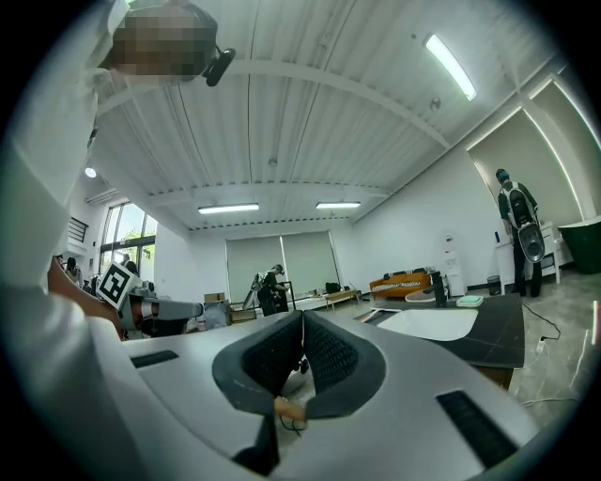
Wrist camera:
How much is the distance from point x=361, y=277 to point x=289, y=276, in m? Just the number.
2.5
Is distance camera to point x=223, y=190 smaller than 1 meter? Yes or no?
No.
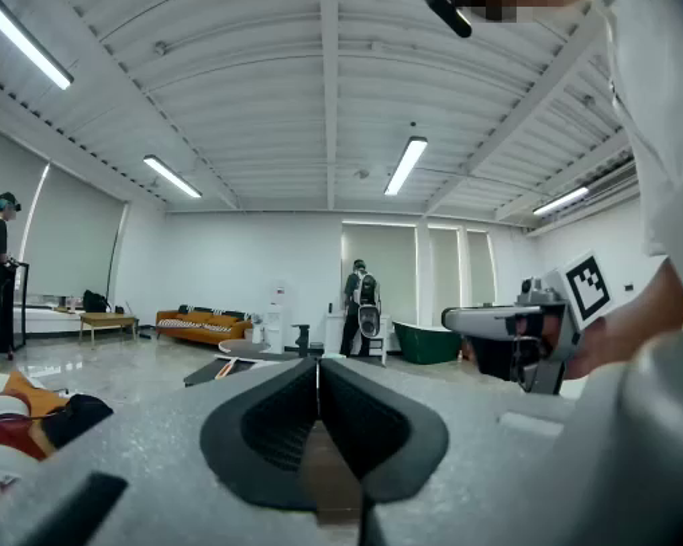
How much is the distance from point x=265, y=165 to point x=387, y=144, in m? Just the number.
1.7
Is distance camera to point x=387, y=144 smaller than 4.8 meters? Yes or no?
Yes.
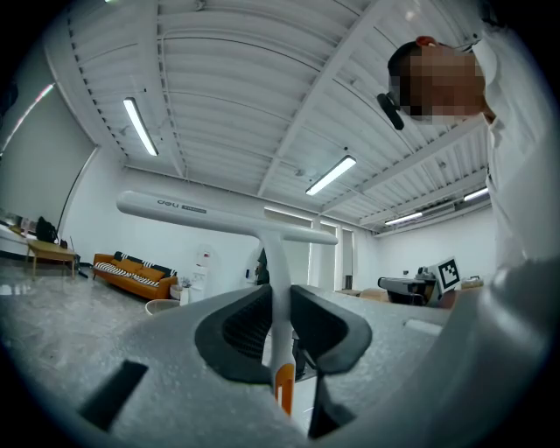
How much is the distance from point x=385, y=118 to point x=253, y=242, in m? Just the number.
3.3
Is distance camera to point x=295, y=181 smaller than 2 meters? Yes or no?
No.
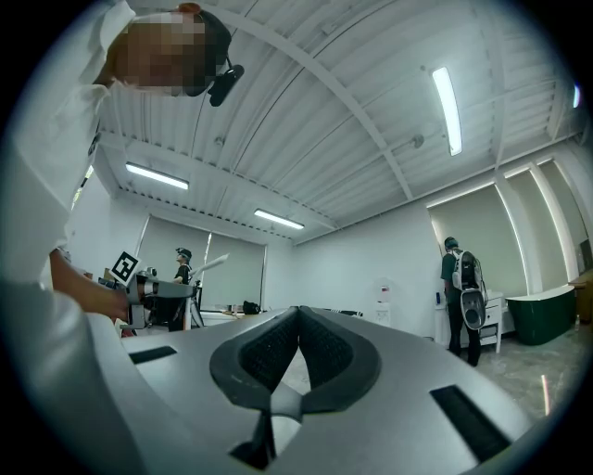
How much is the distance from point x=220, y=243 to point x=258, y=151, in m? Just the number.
2.9
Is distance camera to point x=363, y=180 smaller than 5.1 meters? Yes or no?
Yes.
